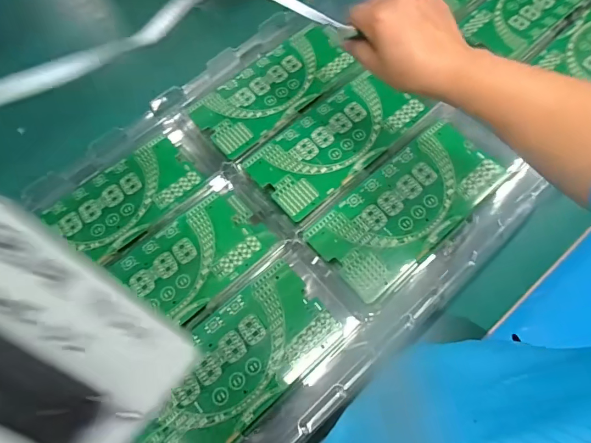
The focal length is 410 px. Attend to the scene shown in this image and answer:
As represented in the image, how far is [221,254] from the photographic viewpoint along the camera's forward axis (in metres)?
0.499

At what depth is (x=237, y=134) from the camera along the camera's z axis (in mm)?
552

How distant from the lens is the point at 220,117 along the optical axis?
567 millimetres

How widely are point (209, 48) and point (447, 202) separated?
612 millimetres

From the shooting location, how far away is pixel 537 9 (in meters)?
0.597

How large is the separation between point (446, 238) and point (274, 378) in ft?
0.805

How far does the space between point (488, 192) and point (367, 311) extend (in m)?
0.205

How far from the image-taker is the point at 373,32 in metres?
0.327

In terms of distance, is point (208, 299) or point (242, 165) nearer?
point (208, 299)

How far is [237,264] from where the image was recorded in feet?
1.620

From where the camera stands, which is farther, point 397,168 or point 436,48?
point 397,168

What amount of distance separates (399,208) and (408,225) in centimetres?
2.4

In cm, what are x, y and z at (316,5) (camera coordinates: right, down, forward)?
(3.5, -35.0, 64.6)

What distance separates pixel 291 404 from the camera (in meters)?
0.425

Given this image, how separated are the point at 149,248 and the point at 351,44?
33.1 cm

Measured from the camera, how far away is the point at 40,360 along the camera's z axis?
0.525 ft

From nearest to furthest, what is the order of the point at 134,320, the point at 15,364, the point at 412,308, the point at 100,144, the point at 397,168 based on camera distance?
the point at 15,364
the point at 134,320
the point at 412,308
the point at 397,168
the point at 100,144

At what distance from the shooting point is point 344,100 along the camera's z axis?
1.807 feet

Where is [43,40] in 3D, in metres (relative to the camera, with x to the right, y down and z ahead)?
(-0.641, -0.462, 1.057)

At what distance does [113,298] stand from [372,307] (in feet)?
1.063

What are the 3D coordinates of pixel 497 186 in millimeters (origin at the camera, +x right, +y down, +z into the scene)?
(244, -42, 476)

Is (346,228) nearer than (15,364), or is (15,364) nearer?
(15,364)

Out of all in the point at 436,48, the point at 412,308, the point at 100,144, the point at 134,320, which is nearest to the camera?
the point at 134,320
